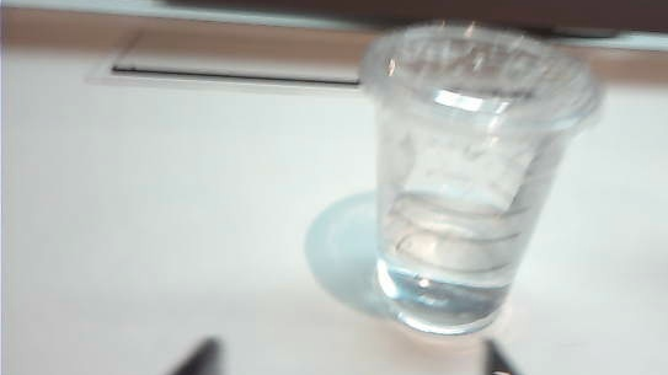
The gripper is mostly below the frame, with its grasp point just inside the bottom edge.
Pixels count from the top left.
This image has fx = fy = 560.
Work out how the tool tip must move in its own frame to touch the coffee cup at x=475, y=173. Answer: Right: 3.5 centimeters, down: 3.4 centimeters, forward: 11.1 centimeters.
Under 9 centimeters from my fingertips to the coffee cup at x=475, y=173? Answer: No.
